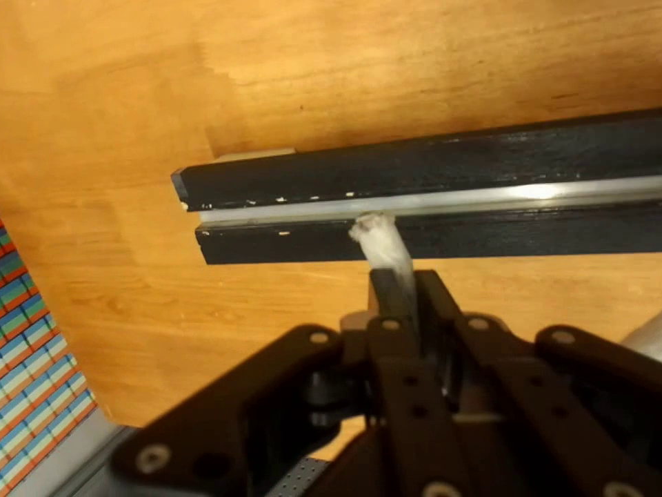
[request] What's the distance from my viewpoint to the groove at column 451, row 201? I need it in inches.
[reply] ~10.8 in
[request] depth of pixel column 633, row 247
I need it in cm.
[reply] ~25.1 cm
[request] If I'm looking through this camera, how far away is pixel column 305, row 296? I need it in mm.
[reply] ~410 mm
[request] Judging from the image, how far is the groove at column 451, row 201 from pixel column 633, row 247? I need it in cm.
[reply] ~8.9 cm
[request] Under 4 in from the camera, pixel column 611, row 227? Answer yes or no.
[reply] No
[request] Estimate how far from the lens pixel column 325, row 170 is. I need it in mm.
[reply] ~281 mm
